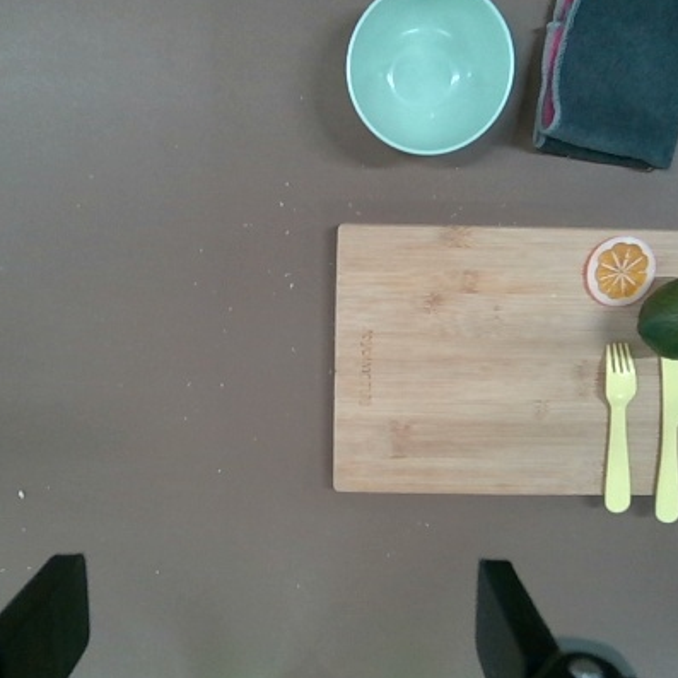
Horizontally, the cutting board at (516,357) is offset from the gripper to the right.
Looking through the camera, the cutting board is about 56.1 cm away.
